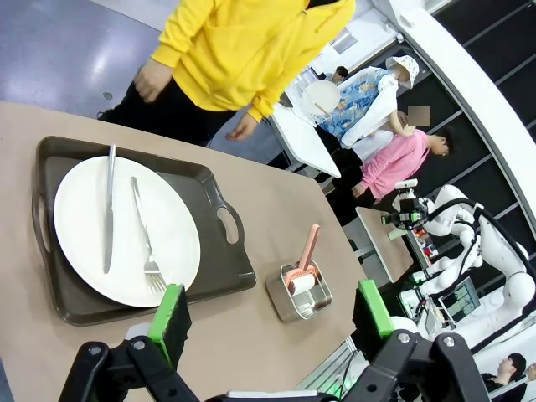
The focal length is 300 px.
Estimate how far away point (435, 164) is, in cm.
364.1
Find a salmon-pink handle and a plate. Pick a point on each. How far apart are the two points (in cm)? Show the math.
Salmon-pink handle: at (315, 229), depth ≈ 65.4 cm
Plate: at (80, 197), depth ≈ 38.6 cm
Gap in the image plane ≈ 38.1 cm
Depth gap = 65.4 − 38.6 = 26.8 cm
Straight-line distance = √(gap in the image plane² + depth gap²) = √(38.1² + 26.8²) = 46.6 cm
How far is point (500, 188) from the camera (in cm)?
316.4
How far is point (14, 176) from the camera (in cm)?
32.1
